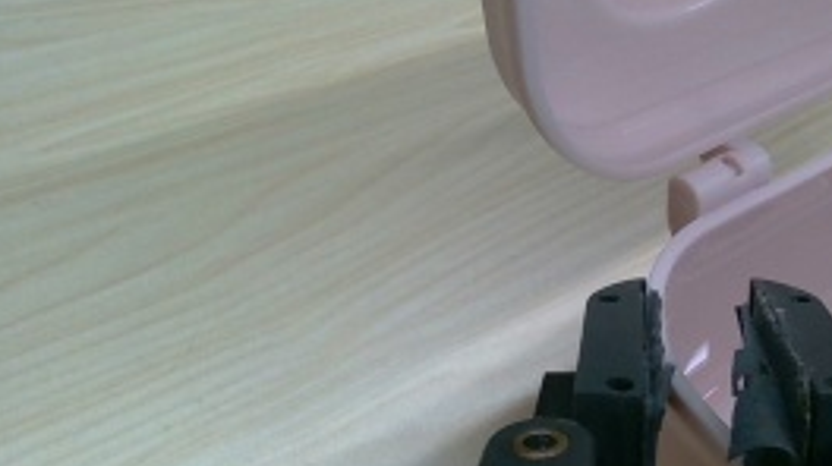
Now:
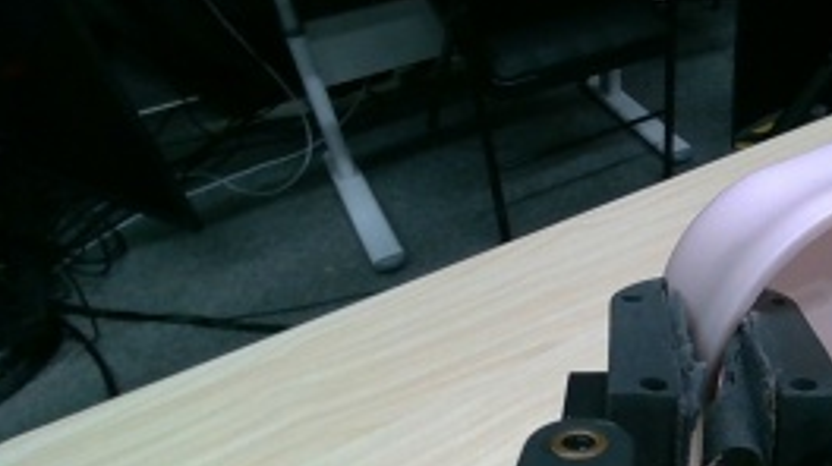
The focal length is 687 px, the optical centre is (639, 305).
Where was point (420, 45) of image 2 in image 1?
out of view
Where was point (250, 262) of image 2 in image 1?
out of view
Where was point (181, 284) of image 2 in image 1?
out of view
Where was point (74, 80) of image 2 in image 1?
out of view
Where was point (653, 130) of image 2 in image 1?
out of view
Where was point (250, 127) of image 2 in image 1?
out of view
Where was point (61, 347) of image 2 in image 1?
out of view
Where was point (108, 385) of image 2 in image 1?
out of view
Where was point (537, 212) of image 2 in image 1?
out of view
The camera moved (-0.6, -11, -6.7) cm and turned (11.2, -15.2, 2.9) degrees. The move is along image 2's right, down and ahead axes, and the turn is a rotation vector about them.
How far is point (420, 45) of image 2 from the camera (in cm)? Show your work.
Match in image 1: out of view, so can't triangulate
Depth ≈ 158.3 cm
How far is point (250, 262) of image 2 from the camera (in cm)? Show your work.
Match in image 1: out of view, so can't triangulate
Depth ≈ 151.9 cm
